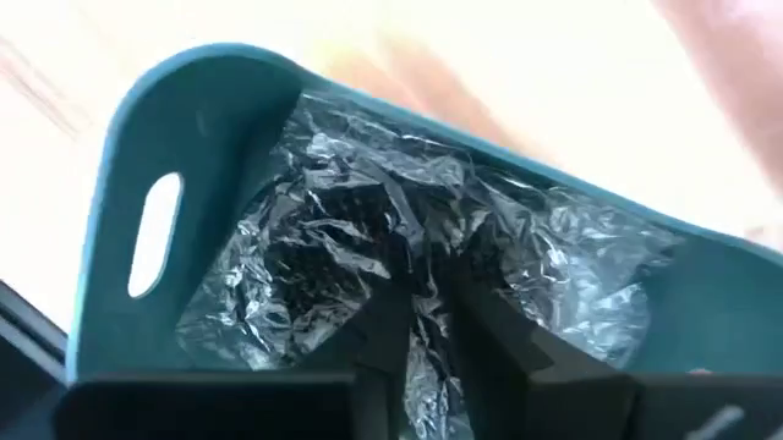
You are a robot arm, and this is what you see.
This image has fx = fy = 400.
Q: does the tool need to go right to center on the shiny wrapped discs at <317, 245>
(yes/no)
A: no
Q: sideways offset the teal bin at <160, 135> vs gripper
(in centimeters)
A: 5.9 centimeters to the left
